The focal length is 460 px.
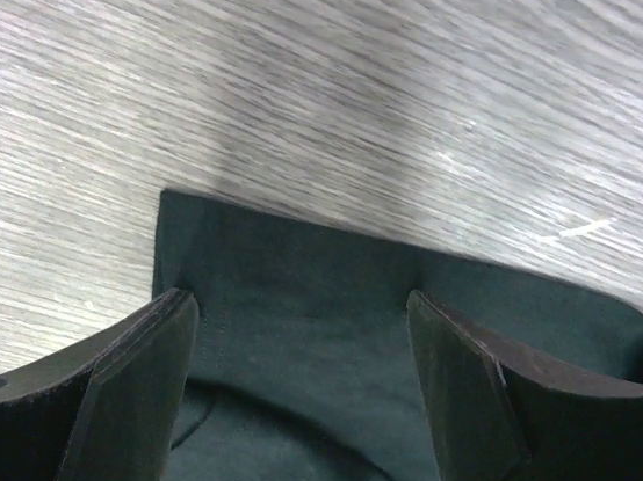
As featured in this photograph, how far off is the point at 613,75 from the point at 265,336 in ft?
0.425

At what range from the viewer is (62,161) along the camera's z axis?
0.414ft

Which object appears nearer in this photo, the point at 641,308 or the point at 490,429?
the point at 490,429

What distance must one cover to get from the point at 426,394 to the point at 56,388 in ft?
0.315

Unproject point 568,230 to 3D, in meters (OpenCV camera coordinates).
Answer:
(0.077, -0.003, 0.143)

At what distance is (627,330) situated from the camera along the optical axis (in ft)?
0.539

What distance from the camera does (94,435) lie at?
0.079 m

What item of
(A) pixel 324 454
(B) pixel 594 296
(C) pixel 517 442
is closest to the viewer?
(C) pixel 517 442

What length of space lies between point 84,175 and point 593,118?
0.470 ft

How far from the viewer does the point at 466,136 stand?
5.00 inches

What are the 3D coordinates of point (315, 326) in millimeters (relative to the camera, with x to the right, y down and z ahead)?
(-2, 30, 159)

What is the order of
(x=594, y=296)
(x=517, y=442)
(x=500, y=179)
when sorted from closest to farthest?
1. (x=517, y=442)
2. (x=500, y=179)
3. (x=594, y=296)

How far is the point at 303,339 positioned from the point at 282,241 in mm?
41

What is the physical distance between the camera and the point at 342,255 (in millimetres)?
145

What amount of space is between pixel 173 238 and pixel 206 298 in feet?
0.081

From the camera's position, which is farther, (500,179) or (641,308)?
(641,308)

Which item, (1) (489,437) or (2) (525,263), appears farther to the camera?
(2) (525,263)

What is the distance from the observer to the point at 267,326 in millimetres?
158

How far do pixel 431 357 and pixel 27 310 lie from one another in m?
0.134

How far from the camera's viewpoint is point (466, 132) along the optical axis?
12.6 cm

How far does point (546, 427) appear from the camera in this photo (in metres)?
0.067

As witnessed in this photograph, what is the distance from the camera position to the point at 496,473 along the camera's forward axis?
8.4 cm

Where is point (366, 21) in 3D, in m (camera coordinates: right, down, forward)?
(0.011, -0.053, 0.112)
